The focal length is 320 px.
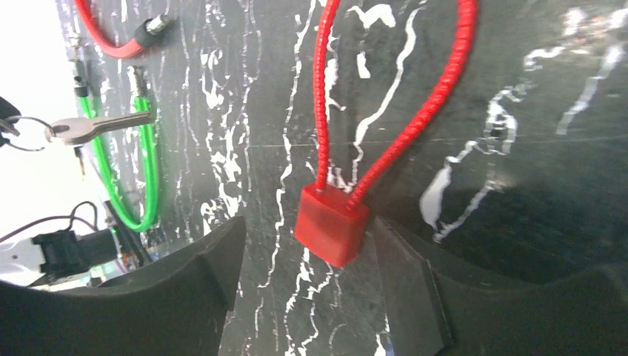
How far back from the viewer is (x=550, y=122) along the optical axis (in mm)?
97

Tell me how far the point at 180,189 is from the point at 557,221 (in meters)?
0.320

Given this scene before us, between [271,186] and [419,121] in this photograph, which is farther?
[271,186]

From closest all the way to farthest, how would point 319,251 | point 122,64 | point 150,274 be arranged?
1. point 150,274
2. point 319,251
3. point 122,64

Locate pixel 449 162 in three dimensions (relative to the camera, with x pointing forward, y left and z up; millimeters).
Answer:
(123, -52, 7)

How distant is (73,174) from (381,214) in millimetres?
907

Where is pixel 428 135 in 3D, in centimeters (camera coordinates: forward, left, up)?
(12.6, -4.5, 1.8)

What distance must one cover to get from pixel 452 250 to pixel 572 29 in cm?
8.3

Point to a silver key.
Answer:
(100, 126)

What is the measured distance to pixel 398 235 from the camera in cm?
11.4

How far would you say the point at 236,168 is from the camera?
24.0 cm

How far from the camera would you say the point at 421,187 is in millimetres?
134

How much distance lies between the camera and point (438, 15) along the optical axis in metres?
0.113

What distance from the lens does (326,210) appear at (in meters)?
0.152

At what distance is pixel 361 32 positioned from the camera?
0.137m

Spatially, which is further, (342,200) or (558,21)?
(342,200)

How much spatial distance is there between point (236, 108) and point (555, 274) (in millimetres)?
194

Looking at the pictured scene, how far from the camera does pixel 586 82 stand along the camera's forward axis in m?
0.089
